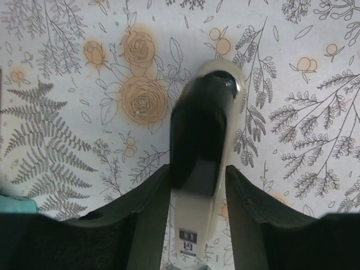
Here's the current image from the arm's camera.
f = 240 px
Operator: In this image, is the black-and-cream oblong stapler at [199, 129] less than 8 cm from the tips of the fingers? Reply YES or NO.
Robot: YES
